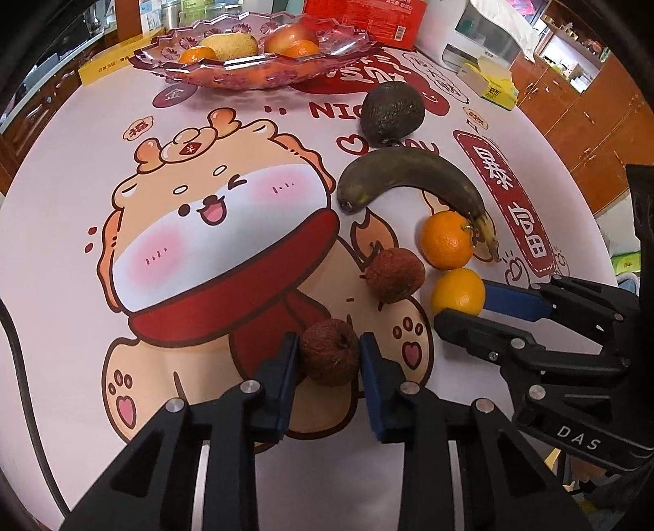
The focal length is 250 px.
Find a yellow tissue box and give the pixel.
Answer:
(493, 83)

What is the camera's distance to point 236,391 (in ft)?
0.240

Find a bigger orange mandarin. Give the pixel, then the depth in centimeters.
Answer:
(447, 239), 14.1 centimeters

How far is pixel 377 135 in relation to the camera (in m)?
0.178

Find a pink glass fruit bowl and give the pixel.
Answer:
(163, 55)

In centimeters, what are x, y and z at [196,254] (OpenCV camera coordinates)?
(-7.7, -1.3, 13.6)

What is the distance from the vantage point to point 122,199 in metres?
0.137

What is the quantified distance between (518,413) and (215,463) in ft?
0.331

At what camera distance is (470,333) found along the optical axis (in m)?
0.102

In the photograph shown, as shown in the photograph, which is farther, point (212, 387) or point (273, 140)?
point (273, 140)

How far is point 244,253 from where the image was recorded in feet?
0.465

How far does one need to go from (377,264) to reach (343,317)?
3.5 cm

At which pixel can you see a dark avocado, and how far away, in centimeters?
(392,112), 16.7 centimeters

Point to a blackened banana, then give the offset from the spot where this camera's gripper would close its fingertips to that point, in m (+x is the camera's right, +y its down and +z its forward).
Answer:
[413, 179], offset (0.066, -0.108, 0.041)

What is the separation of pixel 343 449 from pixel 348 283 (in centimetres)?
9.6

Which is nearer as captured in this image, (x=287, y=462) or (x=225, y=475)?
(x=225, y=475)

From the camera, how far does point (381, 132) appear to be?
17.6 centimetres

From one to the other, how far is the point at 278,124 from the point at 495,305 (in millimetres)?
219

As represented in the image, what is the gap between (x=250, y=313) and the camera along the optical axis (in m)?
0.130

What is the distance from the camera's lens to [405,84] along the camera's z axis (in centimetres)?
17.3

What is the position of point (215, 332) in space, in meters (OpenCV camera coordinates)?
(-0.058, 0.029, 0.123)

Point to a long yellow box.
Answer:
(110, 65)

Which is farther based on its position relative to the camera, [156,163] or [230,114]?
[230,114]
